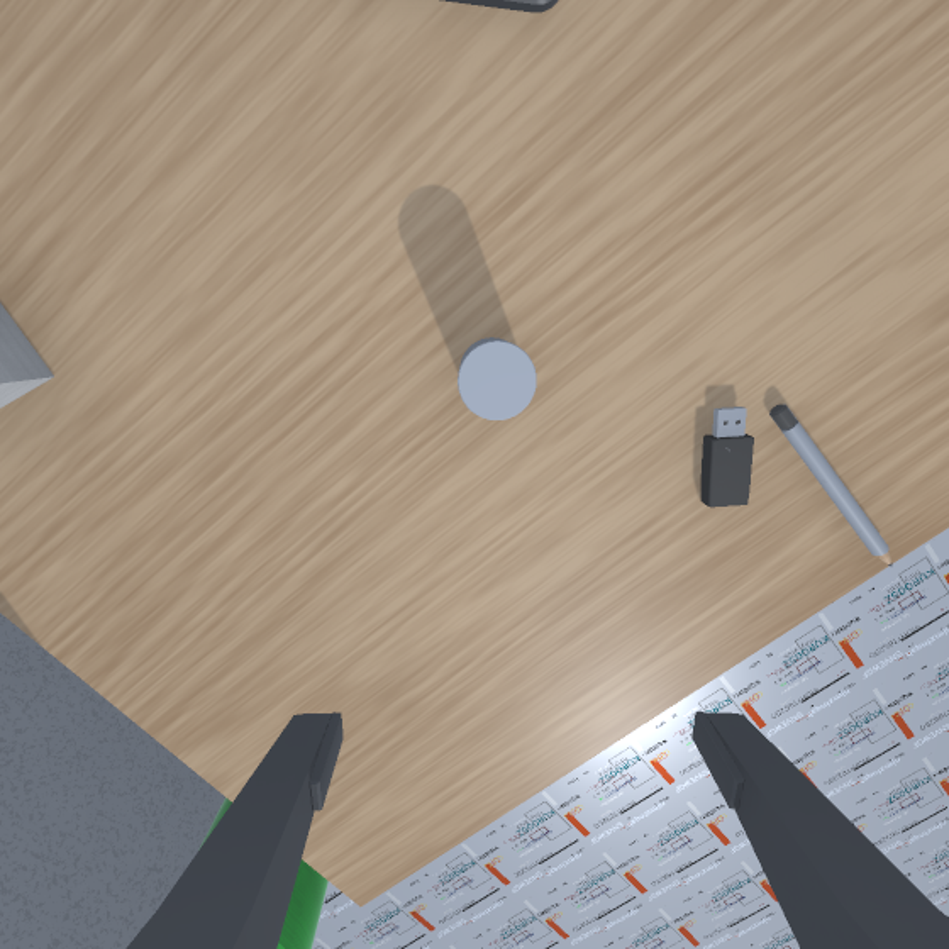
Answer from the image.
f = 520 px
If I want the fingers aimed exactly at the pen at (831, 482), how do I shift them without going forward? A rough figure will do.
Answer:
15 cm to the right, then 1 cm up
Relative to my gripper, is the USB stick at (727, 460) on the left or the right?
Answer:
Right
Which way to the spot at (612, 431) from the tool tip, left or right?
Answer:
Right
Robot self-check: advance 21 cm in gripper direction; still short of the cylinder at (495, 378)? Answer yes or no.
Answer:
No
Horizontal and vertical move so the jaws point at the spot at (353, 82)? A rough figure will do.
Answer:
5 cm to the left, then 16 cm up
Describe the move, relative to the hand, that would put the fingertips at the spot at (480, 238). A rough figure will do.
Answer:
0 cm to the left, then 11 cm up, then 14 cm forward
